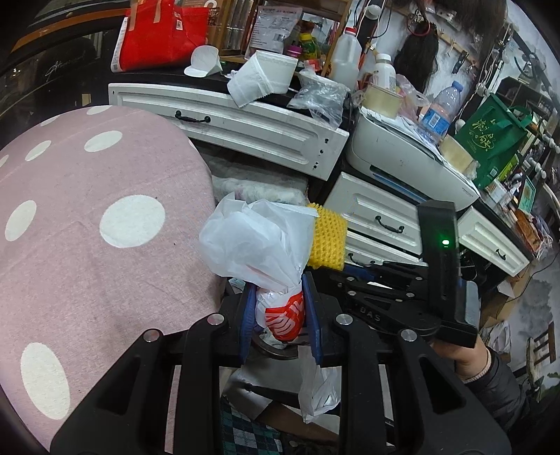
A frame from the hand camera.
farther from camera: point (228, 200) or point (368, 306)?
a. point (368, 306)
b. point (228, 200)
a
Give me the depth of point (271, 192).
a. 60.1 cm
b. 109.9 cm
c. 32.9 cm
a
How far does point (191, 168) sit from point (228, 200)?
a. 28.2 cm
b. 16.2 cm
b
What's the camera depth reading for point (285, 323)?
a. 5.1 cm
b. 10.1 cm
b
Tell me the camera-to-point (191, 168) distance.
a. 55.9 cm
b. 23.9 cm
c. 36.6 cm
b
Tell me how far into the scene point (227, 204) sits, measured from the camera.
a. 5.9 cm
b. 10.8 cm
b
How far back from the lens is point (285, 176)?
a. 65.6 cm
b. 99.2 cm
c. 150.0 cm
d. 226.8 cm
a
